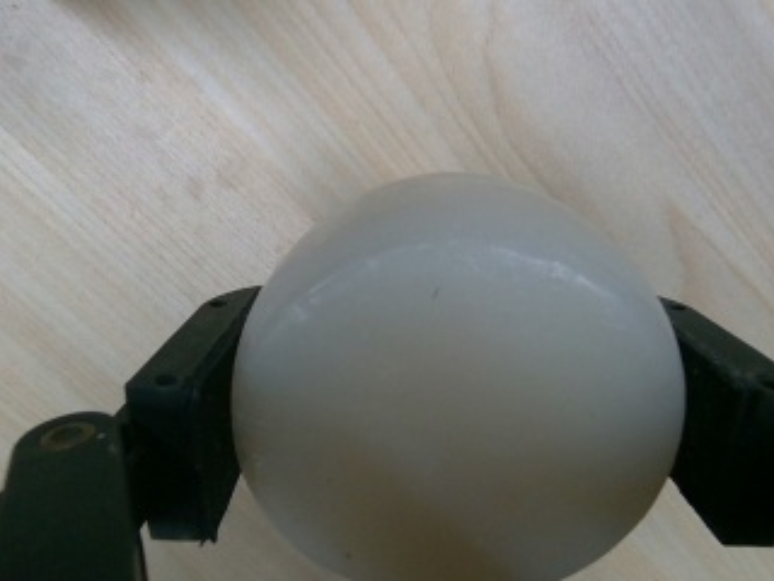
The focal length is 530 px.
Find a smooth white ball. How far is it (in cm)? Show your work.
Location: (460, 369)
Edge pixels: (235, 377), (680, 377)
Span in the image = 680 - 235 = 445 px
Real span ~ 6.2 cm
Depth = focal length * real span / span in the image = 530 * 6.2 / 445 = 7.4 cm
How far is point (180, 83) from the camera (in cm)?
13.0
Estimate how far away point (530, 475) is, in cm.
7.3
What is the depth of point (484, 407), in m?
0.070
